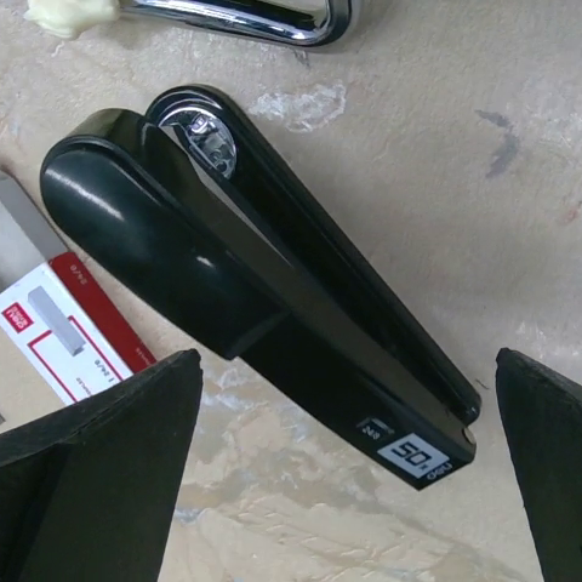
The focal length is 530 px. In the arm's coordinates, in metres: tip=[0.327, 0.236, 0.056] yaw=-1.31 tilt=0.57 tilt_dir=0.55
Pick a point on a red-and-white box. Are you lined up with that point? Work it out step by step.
Red-and-white box: pixel (52, 309)
Spot straight below the gripper: (343, 391)
Offset right in the image ≈ -0.116 m
Offset up in the image ≈ 0.009 m
Image right, in the arm's axes = (cos(yaw), sin(yaw)) = (cos(-1.31), sin(-1.31)) = (0.258, -0.966)
Image up, in the arm's axes = (-sin(yaw), cos(yaw)) = (0.966, 0.258)
Move = offset right × image right + offset up × image up = -0.116 × (0.258, -0.966) + 0.009 × (0.966, 0.258) = (-0.021, 0.114) m
Goal = tip + move = (0.327, 0.236) + (-0.021, 0.114) = (0.306, 0.350) m
Distance to move = √((-0.021)² + 0.114²) = 0.116 m
Lined up (within 0.02 m)? 0.116 ≥ 0.02, so no
